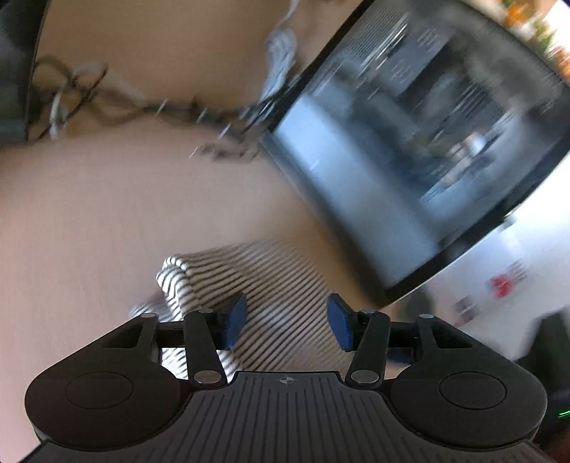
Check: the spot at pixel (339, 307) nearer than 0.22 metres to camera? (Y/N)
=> Y
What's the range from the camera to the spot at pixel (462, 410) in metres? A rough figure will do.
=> 0.04
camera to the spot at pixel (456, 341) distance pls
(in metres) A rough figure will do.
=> 0.07
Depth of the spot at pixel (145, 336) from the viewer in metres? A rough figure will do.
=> 0.07
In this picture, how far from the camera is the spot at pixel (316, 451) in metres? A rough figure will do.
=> 0.04
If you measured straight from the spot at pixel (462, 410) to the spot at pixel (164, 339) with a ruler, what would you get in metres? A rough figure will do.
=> 0.10
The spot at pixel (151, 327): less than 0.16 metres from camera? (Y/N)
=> Y
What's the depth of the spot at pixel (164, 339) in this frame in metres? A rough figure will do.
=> 0.09
